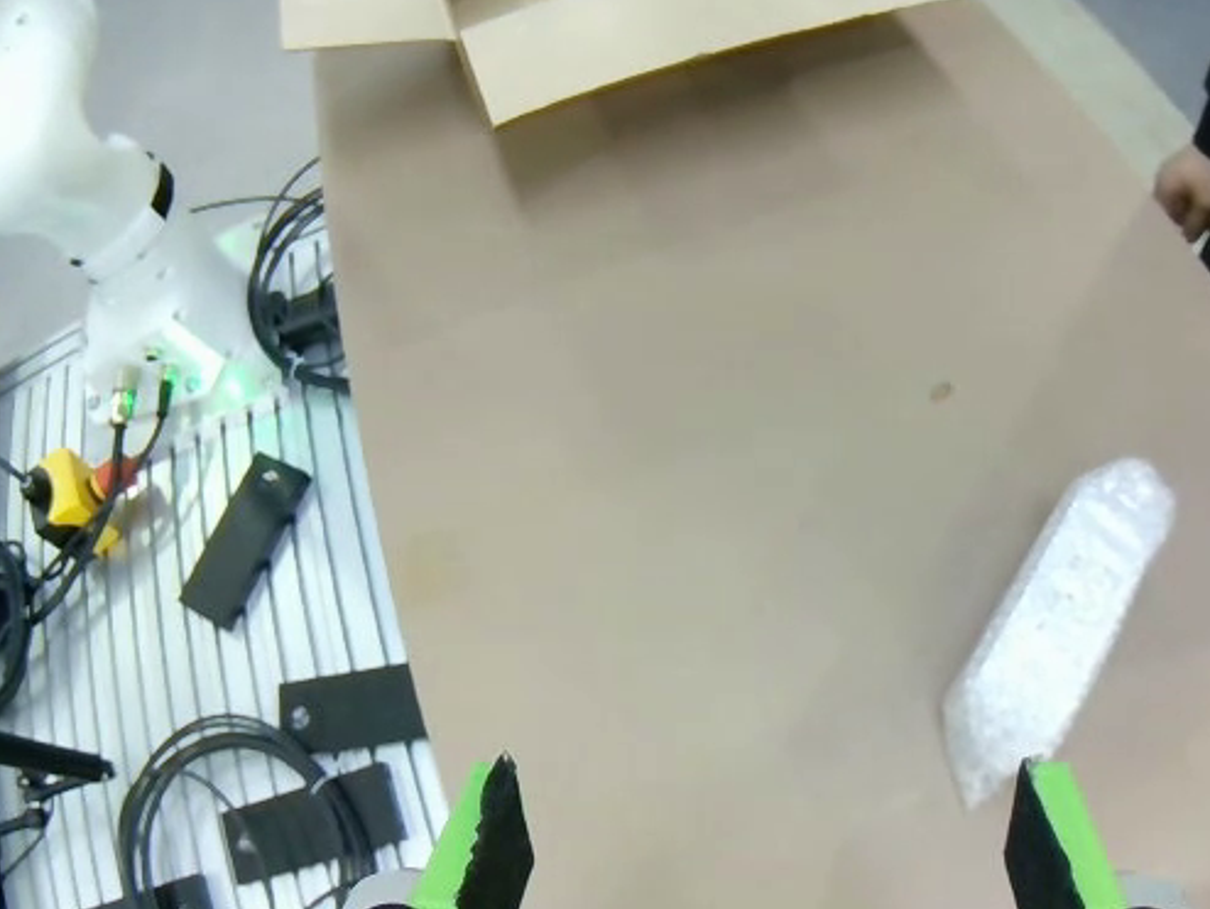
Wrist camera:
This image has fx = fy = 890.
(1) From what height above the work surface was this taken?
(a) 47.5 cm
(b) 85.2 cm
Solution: a
